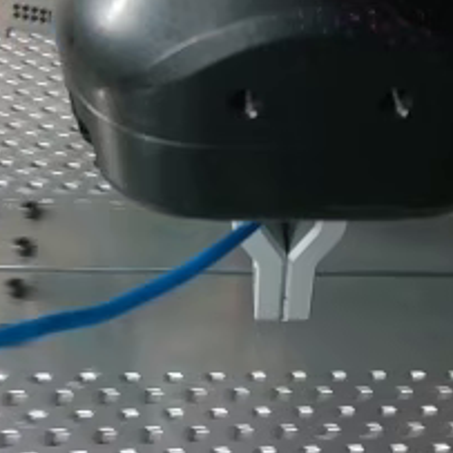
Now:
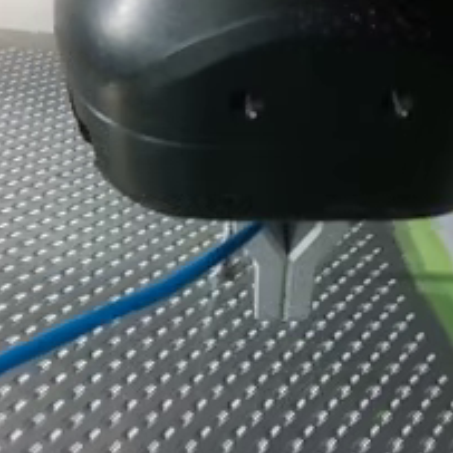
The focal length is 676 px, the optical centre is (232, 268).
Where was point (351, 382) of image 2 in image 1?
out of view
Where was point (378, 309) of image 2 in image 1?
out of view
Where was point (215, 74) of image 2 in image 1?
on the gripper
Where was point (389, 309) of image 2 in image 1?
out of view
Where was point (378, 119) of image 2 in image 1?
on the gripper
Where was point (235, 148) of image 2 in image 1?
on the gripper
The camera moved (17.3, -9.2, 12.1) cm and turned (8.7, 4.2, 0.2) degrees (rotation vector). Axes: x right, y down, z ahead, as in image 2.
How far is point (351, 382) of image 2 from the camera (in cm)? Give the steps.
Same point in image 1: out of view, so can't triangulate
Depth by eye ≈ 42.7 cm
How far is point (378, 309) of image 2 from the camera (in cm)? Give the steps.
Same point in image 1: out of view, so can't triangulate
Depth by eye ≈ 48.7 cm
